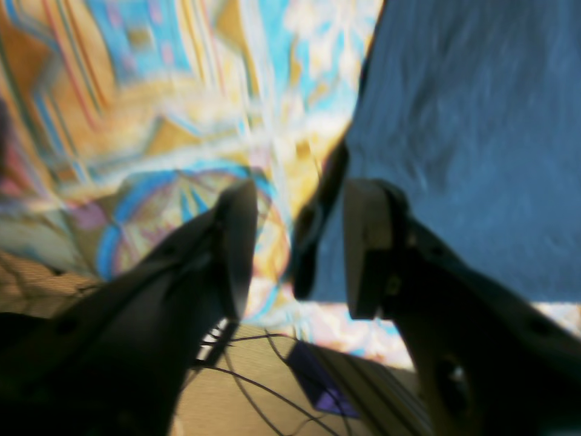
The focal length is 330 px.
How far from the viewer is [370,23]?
0.151 m

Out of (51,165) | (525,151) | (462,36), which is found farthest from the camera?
(525,151)

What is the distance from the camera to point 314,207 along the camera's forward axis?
6.62 inches

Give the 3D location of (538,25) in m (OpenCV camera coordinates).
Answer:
(0.159, -0.123, 0.199)

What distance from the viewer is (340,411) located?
45.8 centimetres

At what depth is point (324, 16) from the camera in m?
0.141

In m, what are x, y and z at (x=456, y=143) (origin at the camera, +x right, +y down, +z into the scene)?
(0.105, -0.047, 0.202)

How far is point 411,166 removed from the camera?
0.623 feet

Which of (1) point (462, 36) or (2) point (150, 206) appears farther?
(1) point (462, 36)

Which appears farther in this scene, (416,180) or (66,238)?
(416,180)

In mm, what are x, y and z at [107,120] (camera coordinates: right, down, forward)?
(-65, -34, 121)

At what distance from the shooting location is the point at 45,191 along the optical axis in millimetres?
120

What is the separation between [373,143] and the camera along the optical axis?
0.174 m

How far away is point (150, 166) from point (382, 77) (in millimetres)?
117

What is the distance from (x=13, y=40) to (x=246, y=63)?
2.94 inches

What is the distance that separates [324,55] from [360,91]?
0.085 feet

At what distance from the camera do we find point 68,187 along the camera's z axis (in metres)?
0.122

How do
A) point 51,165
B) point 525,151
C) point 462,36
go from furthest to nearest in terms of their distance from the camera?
point 525,151 > point 462,36 > point 51,165

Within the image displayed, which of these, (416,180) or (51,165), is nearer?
(51,165)

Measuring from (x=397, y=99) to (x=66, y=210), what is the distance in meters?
0.158

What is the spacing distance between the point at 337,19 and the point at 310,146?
56 mm

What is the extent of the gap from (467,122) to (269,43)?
13.7 centimetres

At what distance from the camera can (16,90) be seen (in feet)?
0.367
